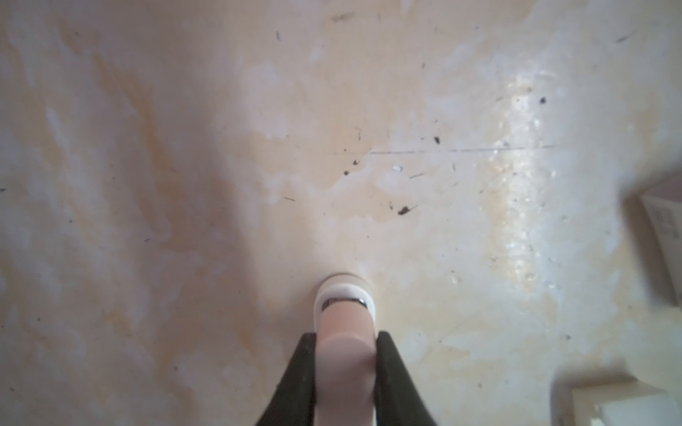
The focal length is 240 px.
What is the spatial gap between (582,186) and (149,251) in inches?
7.53

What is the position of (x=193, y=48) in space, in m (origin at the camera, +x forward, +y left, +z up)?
(0.093, 0.059, 0.058)

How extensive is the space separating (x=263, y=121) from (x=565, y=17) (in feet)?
0.367

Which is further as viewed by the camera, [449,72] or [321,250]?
[321,250]

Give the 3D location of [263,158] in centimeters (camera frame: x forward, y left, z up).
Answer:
(10.1, 3.5, 2.0)

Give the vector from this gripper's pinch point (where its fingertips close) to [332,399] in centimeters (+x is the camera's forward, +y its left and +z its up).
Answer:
(-1.4, 0.4, -0.8)

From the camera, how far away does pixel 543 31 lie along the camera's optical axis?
82 mm

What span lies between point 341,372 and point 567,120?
11.6 cm

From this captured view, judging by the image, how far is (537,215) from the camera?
9.7 centimetres

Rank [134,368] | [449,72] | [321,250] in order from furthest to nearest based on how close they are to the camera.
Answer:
[134,368] > [321,250] > [449,72]

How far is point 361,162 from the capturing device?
0.321 ft

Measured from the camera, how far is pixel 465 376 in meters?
0.119

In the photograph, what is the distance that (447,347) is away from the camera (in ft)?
0.381

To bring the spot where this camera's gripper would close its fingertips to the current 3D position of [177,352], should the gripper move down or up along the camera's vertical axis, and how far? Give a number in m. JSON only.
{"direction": "down", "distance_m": 0.022}

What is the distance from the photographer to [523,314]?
0.356ft

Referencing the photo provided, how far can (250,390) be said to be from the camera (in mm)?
134

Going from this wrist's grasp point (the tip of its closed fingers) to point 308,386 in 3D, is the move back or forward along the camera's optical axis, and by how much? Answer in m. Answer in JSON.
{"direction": "back", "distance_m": 0.025}

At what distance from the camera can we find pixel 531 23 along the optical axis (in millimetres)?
82

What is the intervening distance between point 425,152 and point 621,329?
0.116 metres

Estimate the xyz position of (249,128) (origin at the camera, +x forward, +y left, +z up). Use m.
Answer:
(0.098, 0.040, 0.031)

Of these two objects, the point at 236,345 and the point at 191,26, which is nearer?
the point at 191,26

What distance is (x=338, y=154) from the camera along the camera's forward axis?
0.321ft

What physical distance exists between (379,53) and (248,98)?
2.10 inches

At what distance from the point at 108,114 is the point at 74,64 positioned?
0.021 metres

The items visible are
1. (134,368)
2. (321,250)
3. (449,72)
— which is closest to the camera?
(449,72)

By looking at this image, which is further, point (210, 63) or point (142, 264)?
point (142, 264)

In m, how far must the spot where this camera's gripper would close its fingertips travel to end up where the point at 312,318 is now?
0.029
